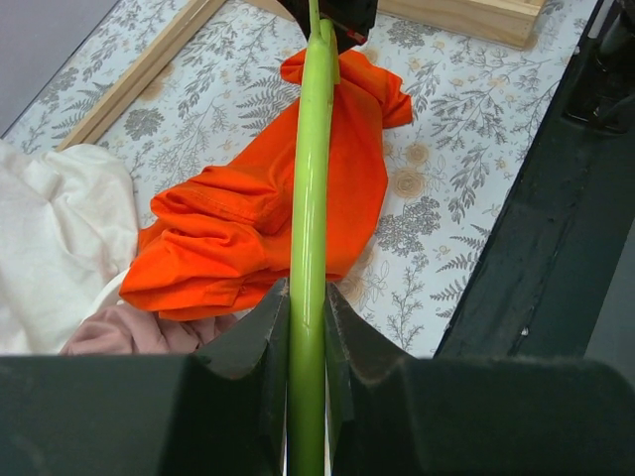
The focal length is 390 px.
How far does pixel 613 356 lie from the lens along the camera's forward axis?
0.370 meters

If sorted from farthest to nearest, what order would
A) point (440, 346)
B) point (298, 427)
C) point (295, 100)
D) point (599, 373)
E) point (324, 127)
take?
point (295, 100), point (440, 346), point (324, 127), point (298, 427), point (599, 373)

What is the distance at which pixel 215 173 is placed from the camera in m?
0.420

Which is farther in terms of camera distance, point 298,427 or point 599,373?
point 298,427

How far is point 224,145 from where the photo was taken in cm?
52.9

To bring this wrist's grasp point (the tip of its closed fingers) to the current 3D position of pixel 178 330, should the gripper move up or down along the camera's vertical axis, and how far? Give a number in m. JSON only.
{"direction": "down", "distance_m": 0.072}

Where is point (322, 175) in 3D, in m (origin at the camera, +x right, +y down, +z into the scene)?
(0.005, -0.024, 0.138)

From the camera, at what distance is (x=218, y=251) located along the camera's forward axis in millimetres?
338

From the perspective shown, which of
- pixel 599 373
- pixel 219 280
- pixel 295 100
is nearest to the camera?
pixel 599 373

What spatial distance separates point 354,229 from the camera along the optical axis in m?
0.426

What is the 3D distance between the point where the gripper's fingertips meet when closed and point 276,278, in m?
0.219

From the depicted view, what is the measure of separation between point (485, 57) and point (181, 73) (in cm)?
43.6

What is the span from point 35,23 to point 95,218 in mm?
373

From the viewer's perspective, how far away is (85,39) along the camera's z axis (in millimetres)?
675

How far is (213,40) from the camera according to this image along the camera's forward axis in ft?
1.976

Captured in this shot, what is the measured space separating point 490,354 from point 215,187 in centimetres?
32.9

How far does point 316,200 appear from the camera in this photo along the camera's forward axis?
133 mm

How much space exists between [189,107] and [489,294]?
46.9cm

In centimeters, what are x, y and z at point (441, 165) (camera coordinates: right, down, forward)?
(15.8, -9.2, 46.7)

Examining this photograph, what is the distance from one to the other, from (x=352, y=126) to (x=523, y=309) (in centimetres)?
27.3

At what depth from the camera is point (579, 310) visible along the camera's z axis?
0.387 meters

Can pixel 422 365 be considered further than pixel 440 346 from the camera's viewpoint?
No

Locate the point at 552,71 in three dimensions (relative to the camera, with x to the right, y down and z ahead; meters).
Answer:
(0.307, -0.215, 0.487)

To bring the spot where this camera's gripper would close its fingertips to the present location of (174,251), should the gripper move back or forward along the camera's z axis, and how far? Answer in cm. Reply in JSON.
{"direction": "forward", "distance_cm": 20.2}

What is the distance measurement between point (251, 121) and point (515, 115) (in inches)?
13.34

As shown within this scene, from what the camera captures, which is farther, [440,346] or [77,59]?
[77,59]

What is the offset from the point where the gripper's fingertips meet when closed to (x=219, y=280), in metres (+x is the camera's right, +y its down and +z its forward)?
(-0.077, 0.016, 0.192)
